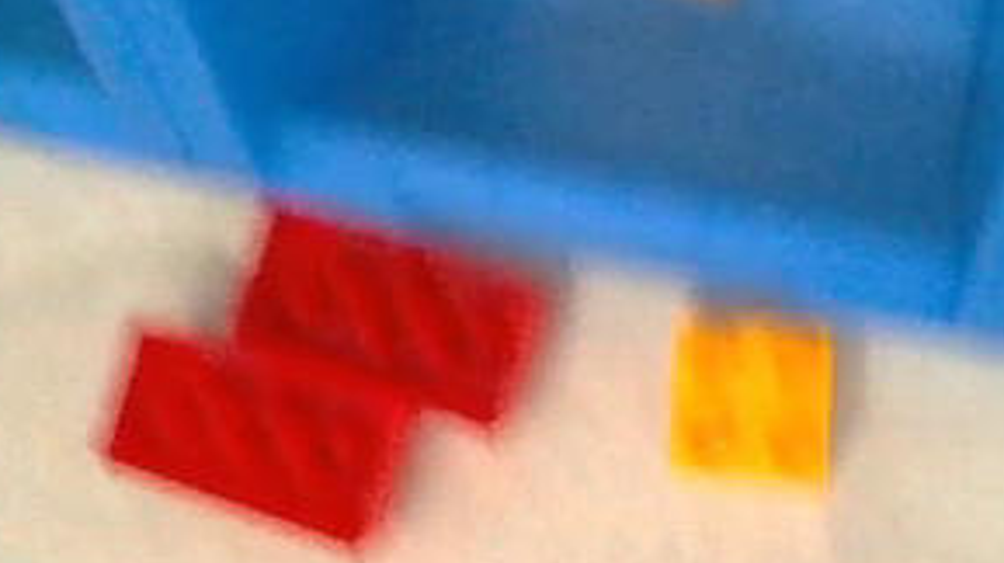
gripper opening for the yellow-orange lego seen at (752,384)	0.031 m
